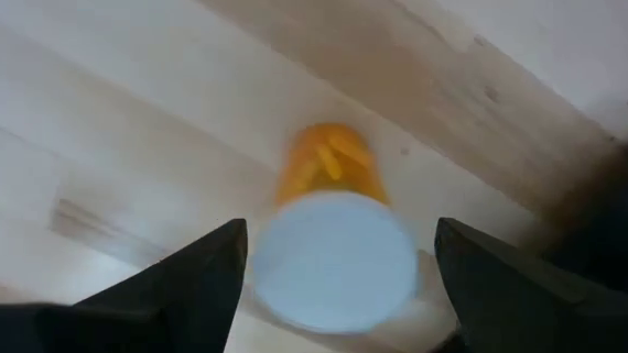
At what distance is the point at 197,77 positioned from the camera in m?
0.131

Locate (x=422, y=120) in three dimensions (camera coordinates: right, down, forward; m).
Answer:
(0.041, -0.022, 0.137)

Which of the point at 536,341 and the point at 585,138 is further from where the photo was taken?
the point at 585,138

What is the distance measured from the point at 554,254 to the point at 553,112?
0.063 meters

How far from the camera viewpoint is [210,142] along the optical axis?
0.144 m

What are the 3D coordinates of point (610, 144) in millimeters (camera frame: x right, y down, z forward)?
(116, -12, 140)

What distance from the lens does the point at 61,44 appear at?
0.126 m

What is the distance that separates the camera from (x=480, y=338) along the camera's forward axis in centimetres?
8.4

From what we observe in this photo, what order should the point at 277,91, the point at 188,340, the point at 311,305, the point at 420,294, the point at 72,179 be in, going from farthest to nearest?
the point at 420,294 → the point at 72,179 → the point at 277,91 → the point at 311,305 → the point at 188,340

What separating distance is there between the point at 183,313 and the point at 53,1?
121 millimetres

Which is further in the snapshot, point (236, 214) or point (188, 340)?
point (236, 214)

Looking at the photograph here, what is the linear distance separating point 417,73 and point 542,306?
8.8 centimetres

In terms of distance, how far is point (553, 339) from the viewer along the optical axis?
6.3 cm

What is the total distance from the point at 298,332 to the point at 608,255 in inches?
5.90

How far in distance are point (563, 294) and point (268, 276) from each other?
6.2 cm

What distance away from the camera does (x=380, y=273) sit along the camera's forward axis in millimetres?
92

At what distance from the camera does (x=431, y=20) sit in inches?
4.72

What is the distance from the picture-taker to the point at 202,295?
0.071m

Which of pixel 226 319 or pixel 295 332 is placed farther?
pixel 295 332

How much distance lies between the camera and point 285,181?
0.460ft

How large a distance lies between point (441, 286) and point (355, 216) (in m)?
0.117

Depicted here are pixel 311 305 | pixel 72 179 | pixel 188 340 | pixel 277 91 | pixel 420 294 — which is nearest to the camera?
pixel 188 340

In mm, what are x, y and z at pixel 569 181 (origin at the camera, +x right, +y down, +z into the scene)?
(106, 2, 148)
